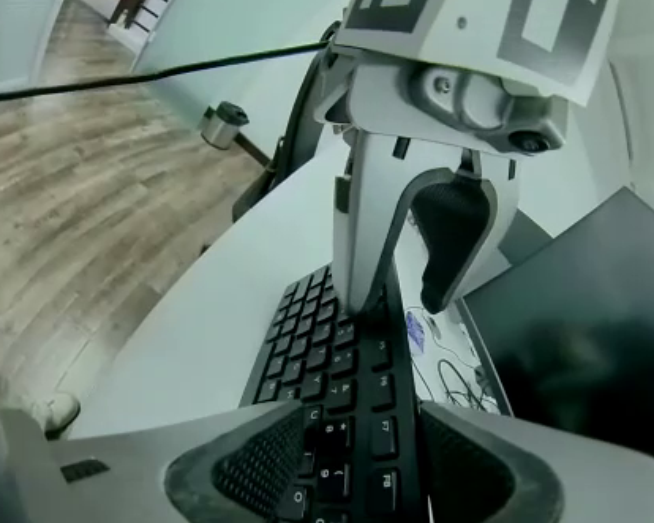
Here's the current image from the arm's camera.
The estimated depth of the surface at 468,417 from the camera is 0.07 meters.
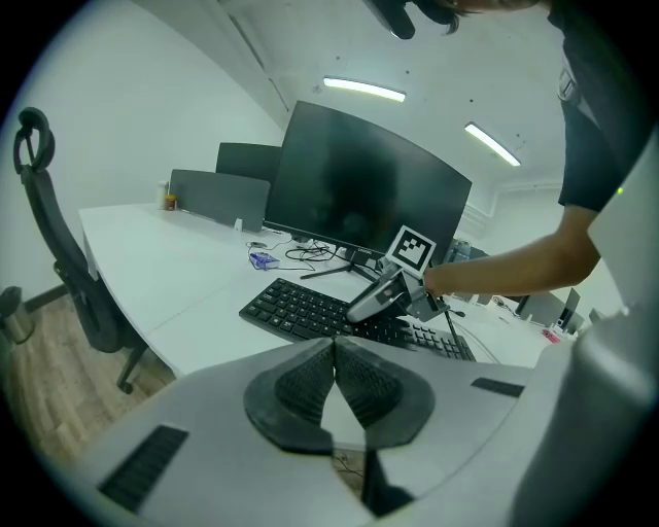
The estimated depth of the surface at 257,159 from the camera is 0.73 meters.
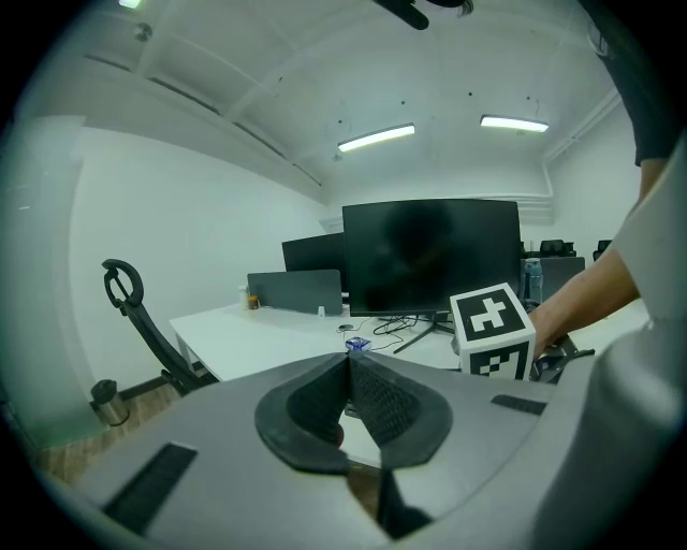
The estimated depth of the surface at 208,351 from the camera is 0.47 meters.
